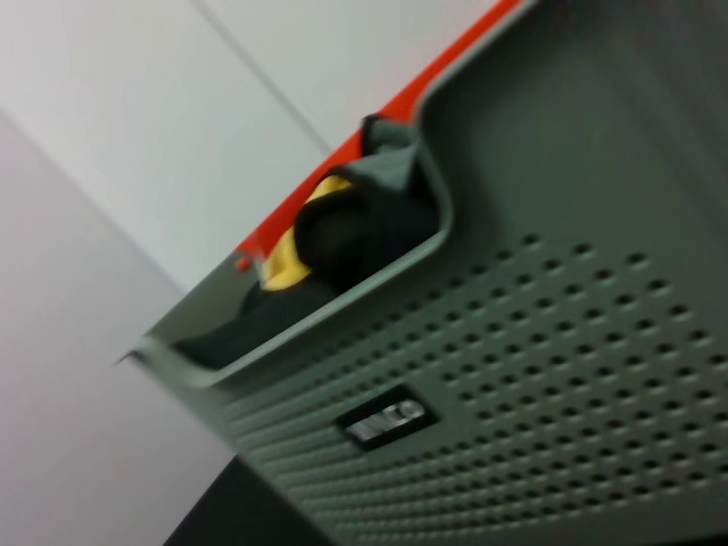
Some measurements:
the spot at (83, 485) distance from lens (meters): 0.737
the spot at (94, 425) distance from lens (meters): 0.763
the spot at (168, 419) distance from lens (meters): 0.815
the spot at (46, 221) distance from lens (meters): 0.802
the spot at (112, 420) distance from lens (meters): 0.775
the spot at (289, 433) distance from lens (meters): 0.312
